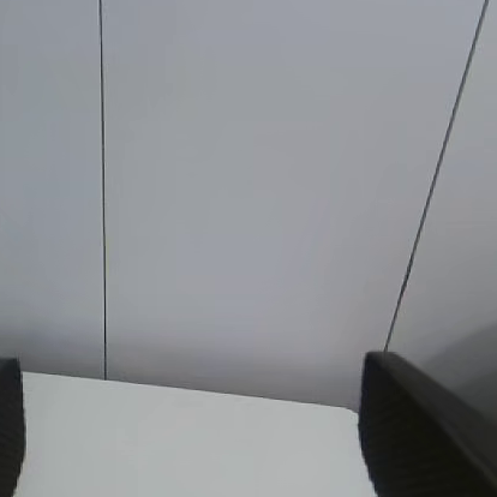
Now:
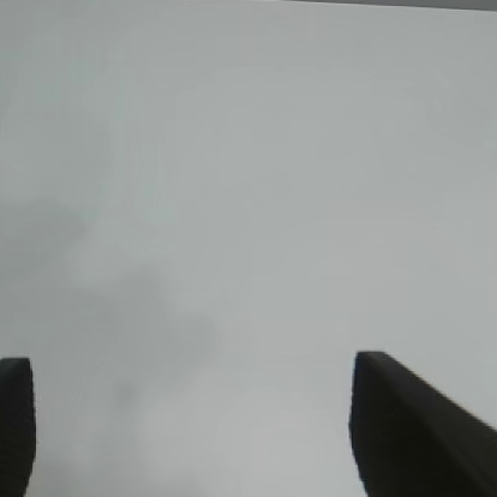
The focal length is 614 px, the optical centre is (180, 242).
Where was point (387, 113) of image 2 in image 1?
out of view
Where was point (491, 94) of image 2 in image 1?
[309, 487]
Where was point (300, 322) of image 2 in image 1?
out of view
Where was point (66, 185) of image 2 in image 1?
out of view
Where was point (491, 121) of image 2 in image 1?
out of view
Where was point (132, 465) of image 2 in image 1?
out of view
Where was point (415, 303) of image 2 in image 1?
out of view
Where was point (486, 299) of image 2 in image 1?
out of view
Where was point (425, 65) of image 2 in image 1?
[262, 458]
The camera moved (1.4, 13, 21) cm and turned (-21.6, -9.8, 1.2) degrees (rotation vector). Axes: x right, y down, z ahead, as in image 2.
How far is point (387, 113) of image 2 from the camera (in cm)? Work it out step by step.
Same point in image 1: out of view, so can't triangulate
Depth by eye ~ 51.5 cm
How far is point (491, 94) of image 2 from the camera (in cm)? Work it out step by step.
Same point in image 1: (309, 487)
Lens distortion: small
Without the rotation = (309, 487) rotated by (21.6, 9.8, -1.2) degrees = (414, 245)
Shift in y = 245 - 94 = 151 px
Pixels from centre = 245 - 242 = 3 px
Depth = (focal length * move down - pixels from centre * move ahead) / shift = (614 * 13 - 3 * 21) / 151 = (7982 - 63) / 151 = 7919 / 151 = 52.4 cm
